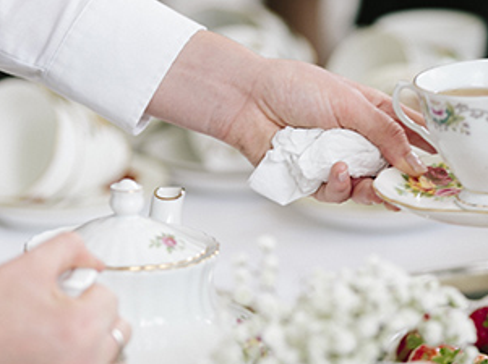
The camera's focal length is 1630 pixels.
<question>Is the width of the white sleeve cuff above 1.5 inches? Reply YES or NO.</question>
<answer>YES</answer>
<question>How far off is the floral pattern saucer at (x=446, y=193) from whoever took this picture? No need to be exact. Reply in plain English.</question>
<answer>37 inches.</answer>
